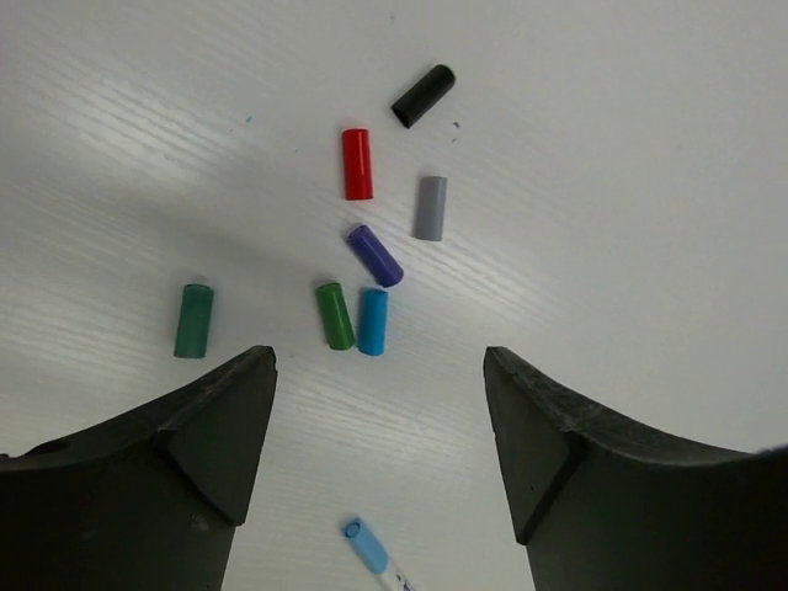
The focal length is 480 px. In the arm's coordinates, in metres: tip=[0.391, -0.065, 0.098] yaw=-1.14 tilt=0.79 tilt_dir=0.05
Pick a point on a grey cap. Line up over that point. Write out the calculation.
Grey cap: pixel (427, 228)
Going straight down, the gripper lands at: (326, 312)
Offset right in the image ≈ 0.049 m
Offset up in the image ≈ 0.038 m
Image right, in the arm's axes = (cos(yaw), sin(yaw)) = (cos(-1.14), sin(-1.14)) = (0.418, -0.909)
Image up, in the arm's axes = (-sin(yaw), cos(yaw)) = (0.909, 0.418)
Move = offset right · image right + offset up · image up = 0.049 · (0.418, -0.909) + 0.038 · (0.909, 0.418) = (0.055, -0.029) m
Goal = tip + move = (0.391, -0.065) + (0.055, -0.029) = (0.446, -0.094) m
Length of the move = √(0.055² + (-0.029)²) = 0.062 m
Lined up to begin with (within 0.02 m)? 0.062 ≥ 0.02, so no
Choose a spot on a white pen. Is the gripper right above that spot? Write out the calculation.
White pen: pixel (360, 536)
Going straight down, the gripper lands at: (326, 312)
Offset right in the image ≈ 0.015 m
Offset up in the image ≈ -0.120 m
Image right, in the arm's axes = (cos(yaw), sin(yaw)) = (cos(-1.14), sin(-1.14)) = (0.418, -0.909)
Image up, in the arm's axes = (-sin(yaw), cos(yaw)) = (0.909, 0.418)
Move = offset right · image right + offset up · image up = 0.015 · (0.418, -0.909) + (-0.120) · (0.909, 0.418) = (-0.103, -0.064) m
Goal = tip + move = (0.391, -0.065) + (-0.103, -0.064) = (0.288, -0.129) m
Length of the move = √((-0.103)² + (-0.064)²) = 0.121 m
Lined up (within 0.02 m)? 0.121 ≥ 0.02, so no
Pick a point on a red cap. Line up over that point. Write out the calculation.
Red cap: pixel (353, 138)
Going straight down, the gripper lands at: (326, 312)
Offset right in the image ≈ 0.013 m
Offset up in the image ≈ 0.076 m
Image right, in the arm's axes = (cos(yaw), sin(yaw)) = (cos(-1.14), sin(-1.14)) = (0.418, -0.909)
Image up, in the arm's axes = (-sin(yaw), cos(yaw)) = (0.909, 0.418)
Move = offset right · image right + offset up · image up = 0.013 · (0.418, -0.909) + 0.076 · (0.909, 0.418) = (0.075, 0.020) m
Goal = tip + move = (0.391, -0.065) + (0.075, 0.020) = (0.466, -0.045) m
Length of the move = √(0.075² + 0.020²) = 0.078 m
Lined up to begin with (within 0.02 m)? 0.078 ≥ 0.02, so no
